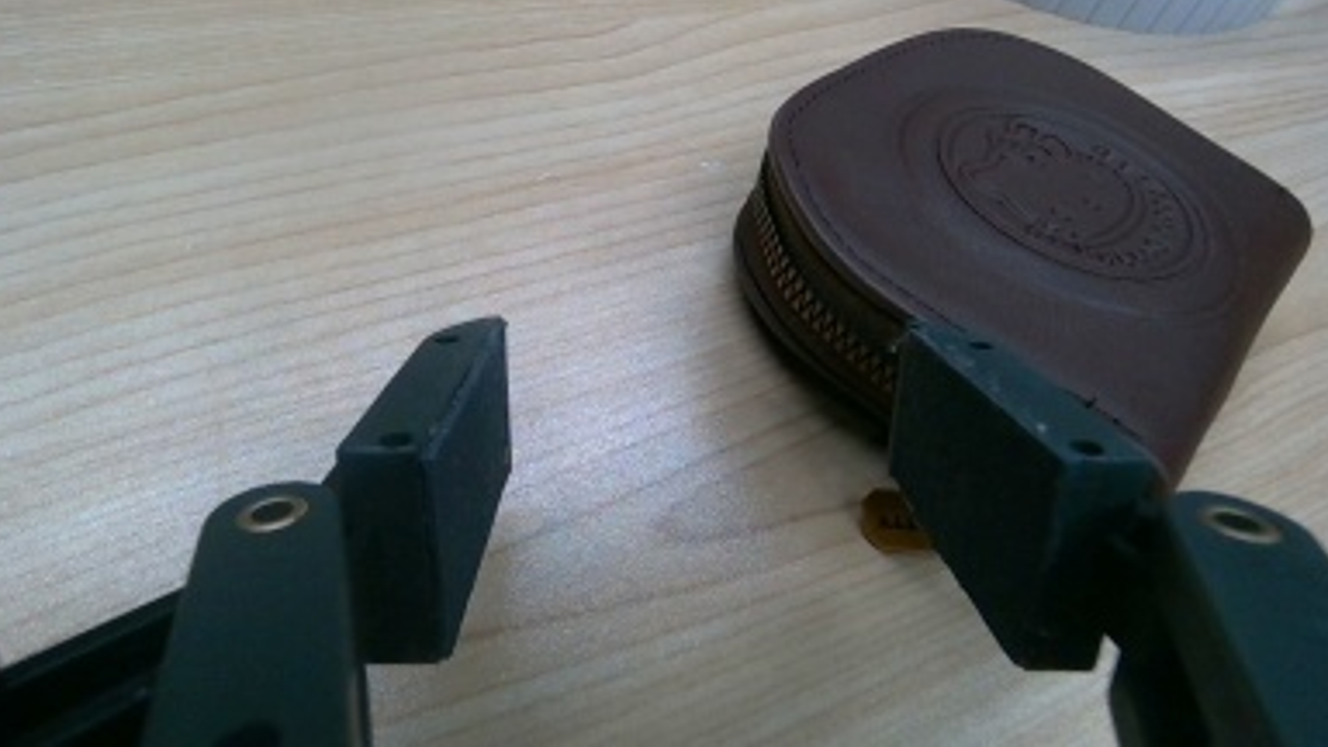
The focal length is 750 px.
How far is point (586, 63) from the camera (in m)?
0.186
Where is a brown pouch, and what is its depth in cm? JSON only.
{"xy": [987, 198], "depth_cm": 12.9}
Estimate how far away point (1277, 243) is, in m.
0.137
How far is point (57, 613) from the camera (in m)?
0.100
